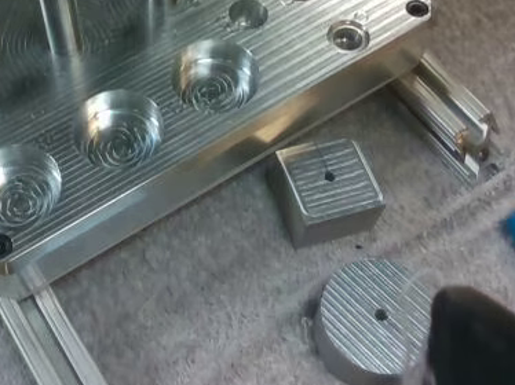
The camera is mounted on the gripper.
Question: If the items were listed from top to bottom as they appear in the image, would the round ribbed aluminium disc come after the small square aluminium block at pixel [322, 183]?
Answer: yes

Question: To slide the round ribbed aluminium disc to the horizontal centre of the photo, which way should it move, left or right?
Answer: left

